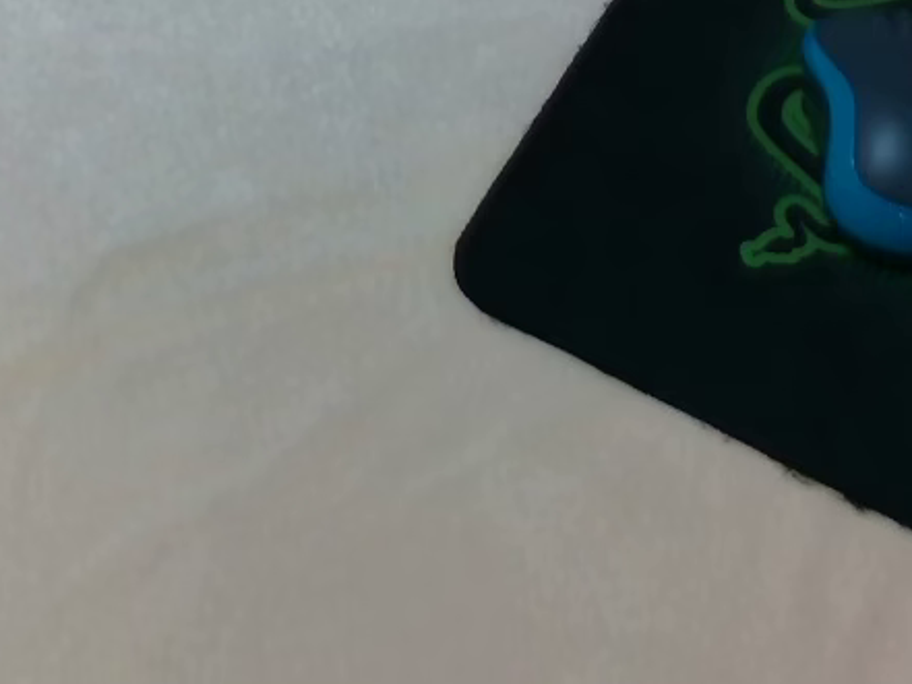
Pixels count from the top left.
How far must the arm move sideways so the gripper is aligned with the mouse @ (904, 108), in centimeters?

15.2 centimeters right

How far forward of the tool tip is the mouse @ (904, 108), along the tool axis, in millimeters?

260 millimeters

